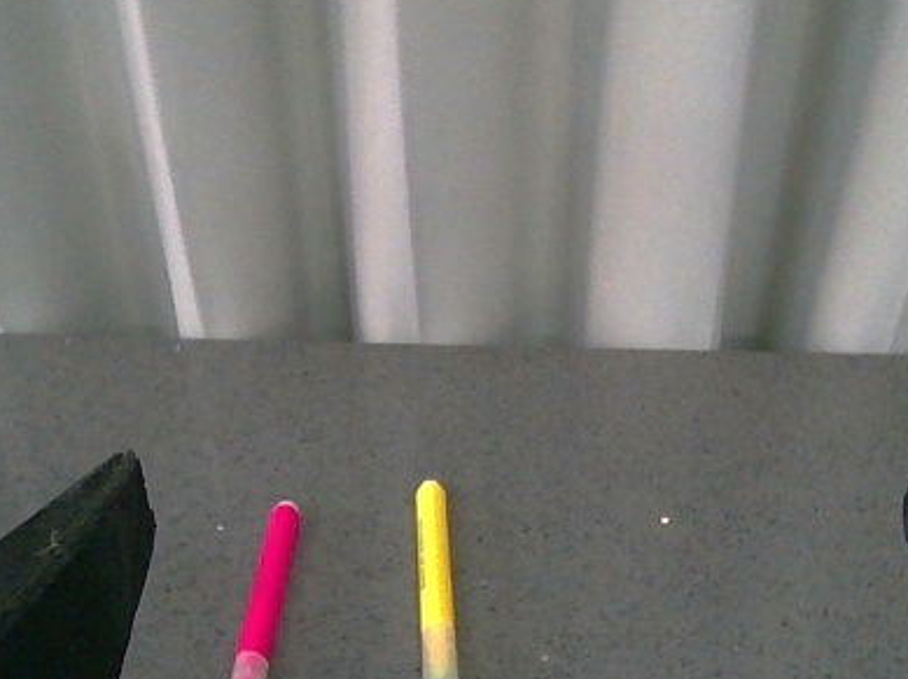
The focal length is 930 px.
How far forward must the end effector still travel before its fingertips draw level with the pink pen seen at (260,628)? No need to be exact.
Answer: 21cm.
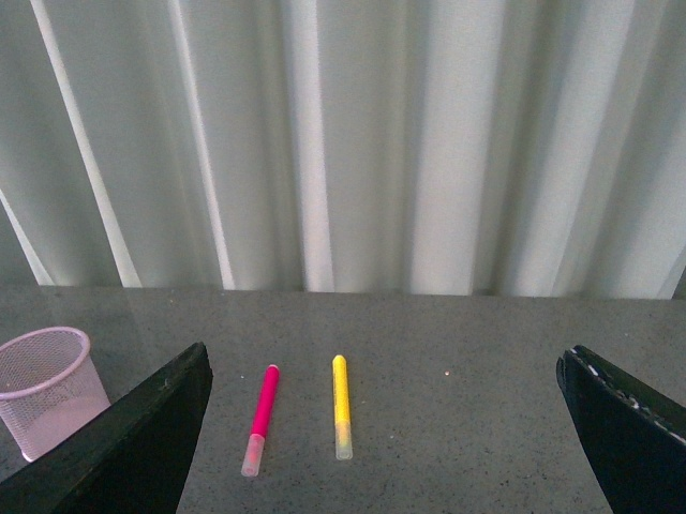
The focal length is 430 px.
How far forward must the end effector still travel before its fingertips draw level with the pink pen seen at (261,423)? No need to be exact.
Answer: 21cm.
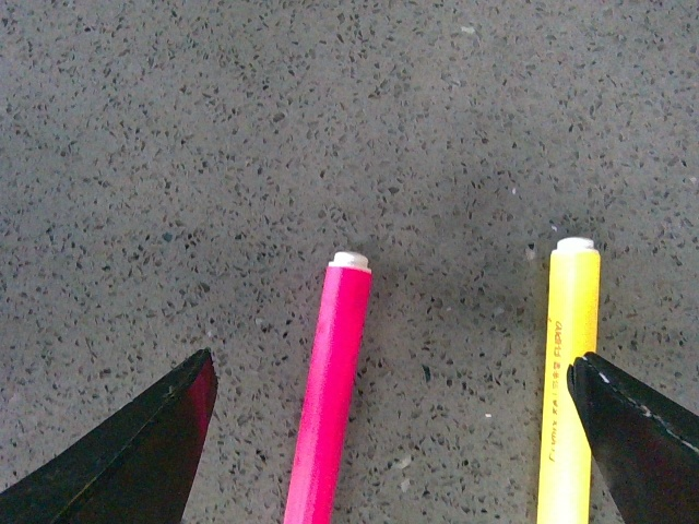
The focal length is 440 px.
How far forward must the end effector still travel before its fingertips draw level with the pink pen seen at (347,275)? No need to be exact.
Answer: 5cm.
